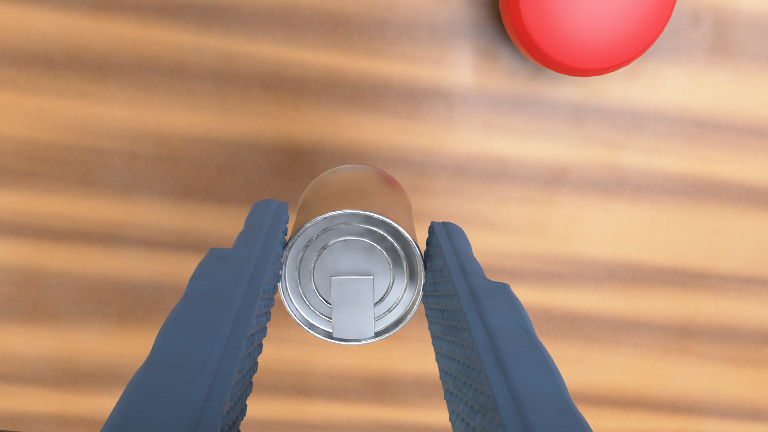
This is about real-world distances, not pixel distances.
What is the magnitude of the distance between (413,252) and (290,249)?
0.129ft

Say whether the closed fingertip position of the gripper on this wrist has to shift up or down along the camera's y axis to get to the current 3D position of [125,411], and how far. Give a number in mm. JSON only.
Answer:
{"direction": "down", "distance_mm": 20}

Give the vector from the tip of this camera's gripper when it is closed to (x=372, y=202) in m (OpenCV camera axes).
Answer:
(0.006, -0.014, -0.002)

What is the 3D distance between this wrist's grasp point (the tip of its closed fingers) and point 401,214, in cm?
1.9

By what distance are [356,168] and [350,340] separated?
70 mm

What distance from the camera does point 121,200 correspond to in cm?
33.3

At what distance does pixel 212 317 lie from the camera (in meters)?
0.124

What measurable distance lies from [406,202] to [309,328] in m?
0.065

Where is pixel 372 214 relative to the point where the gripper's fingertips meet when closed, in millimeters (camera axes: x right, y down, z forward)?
(6, -10, -15)

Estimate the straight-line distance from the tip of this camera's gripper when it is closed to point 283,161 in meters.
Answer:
0.134

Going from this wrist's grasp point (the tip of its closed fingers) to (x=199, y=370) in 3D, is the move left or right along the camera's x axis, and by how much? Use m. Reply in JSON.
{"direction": "left", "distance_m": 0.022}

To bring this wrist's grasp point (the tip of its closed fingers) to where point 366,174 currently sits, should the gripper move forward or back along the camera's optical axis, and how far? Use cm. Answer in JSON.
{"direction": "forward", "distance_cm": 2.9}

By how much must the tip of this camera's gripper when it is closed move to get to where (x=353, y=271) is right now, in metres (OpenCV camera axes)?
(-0.001, 0.008, -0.004)

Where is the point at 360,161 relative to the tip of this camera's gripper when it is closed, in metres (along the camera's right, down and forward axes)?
(-0.003, -0.038, 0.122)

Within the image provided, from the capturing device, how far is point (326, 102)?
1.047ft

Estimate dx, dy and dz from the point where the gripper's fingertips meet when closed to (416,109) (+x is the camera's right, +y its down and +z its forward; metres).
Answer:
(0.026, -0.064, 0.114)

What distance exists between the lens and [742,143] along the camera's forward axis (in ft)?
1.089

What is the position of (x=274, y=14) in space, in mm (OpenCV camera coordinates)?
(-53, -98, 305)

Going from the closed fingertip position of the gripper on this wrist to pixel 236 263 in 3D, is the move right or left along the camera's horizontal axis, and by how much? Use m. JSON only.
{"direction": "left", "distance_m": 0.026}

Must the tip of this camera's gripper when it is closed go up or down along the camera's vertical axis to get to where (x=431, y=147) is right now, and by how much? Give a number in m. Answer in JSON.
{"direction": "up", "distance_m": 0.045}
